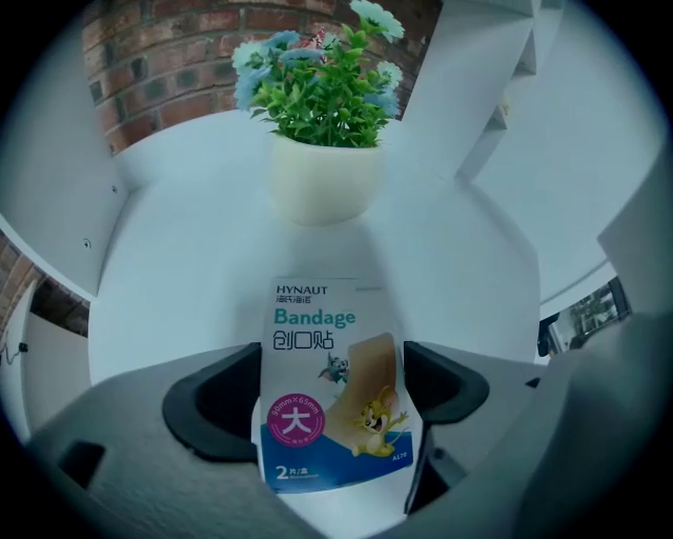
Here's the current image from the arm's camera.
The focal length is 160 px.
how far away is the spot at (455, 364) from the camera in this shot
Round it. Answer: ~0.06 m
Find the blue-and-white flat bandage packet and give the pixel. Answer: (314, 346)
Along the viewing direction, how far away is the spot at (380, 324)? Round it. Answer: ~0.10 m
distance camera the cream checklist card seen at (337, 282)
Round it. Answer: No cream checklist card in view, so I can't say.
